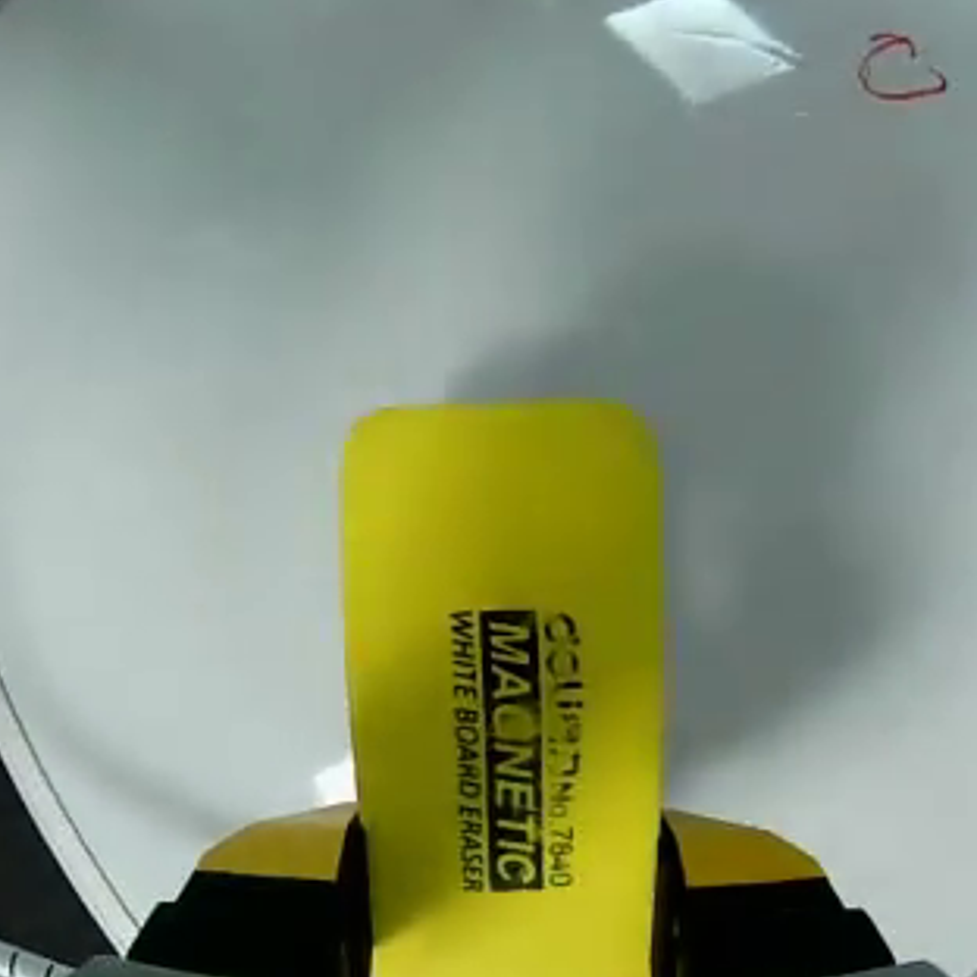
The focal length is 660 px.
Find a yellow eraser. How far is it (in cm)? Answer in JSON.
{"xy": [499, 524], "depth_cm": 8.9}
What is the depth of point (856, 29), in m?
0.144
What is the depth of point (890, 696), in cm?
13.9
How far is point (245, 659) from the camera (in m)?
0.153
